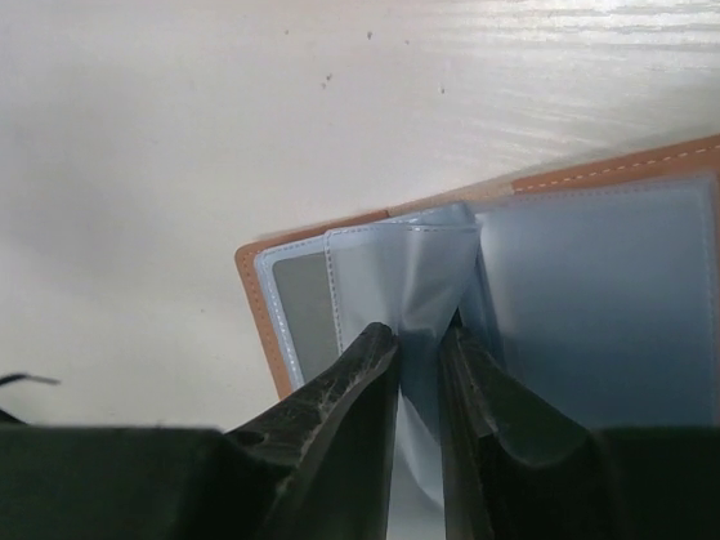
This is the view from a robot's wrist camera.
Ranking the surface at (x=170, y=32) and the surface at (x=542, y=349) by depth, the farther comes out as the surface at (x=170, y=32).
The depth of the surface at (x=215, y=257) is 0.20 meters.
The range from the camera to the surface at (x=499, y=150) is 0.13 meters.
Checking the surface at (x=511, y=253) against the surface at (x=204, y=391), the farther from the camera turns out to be the surface at (x=204, y=391).
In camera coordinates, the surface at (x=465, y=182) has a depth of 0.14 meters.
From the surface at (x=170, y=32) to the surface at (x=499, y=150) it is 0.12 meters.
